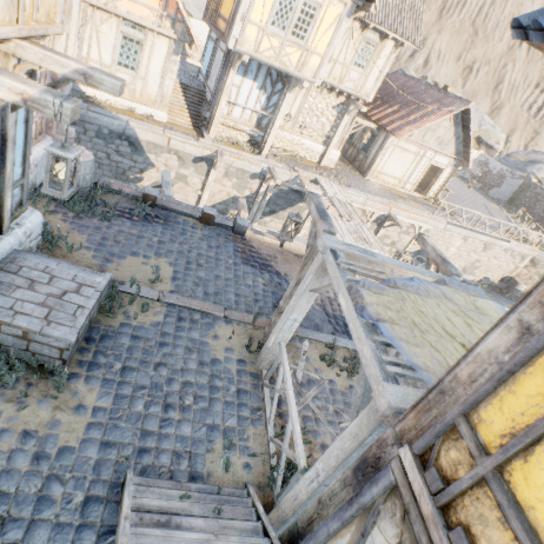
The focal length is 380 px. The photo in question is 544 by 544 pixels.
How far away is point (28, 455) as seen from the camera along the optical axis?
4626 millimetres

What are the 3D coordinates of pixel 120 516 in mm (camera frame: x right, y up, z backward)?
(-1637, -2626, -4059)

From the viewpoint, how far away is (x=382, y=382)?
3691 millimetres

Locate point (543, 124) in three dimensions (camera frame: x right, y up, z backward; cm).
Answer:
(4041, 2216, -5742)

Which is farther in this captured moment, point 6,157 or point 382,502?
point 6,157

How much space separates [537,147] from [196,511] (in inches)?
2663

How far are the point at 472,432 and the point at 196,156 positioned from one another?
15461 millimetres

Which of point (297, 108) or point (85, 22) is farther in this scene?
point (297, 108)

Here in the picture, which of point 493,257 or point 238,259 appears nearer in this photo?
point 238,259

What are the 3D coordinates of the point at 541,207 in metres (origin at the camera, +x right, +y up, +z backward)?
(24.35, 5.88, -35.08)

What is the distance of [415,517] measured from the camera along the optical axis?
282 centimetres

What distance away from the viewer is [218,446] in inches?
227

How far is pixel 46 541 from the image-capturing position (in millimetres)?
4085

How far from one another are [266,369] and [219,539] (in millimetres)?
3325

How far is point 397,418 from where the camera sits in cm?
350

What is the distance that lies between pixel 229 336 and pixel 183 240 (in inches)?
129

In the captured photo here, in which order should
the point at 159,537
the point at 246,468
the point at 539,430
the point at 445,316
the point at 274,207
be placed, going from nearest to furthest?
the point at 539,430
the point at 159,537
the point at 445,316
the point at 246,468
the point at 274,207

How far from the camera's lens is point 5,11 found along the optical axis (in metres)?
4.01

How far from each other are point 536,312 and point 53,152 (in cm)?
444

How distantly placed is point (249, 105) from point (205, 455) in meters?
15.8

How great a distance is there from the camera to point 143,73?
50.0ft

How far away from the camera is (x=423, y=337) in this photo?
4.50 m

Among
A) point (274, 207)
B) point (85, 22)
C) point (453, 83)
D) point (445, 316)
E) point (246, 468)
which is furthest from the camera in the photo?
point (453, 83)
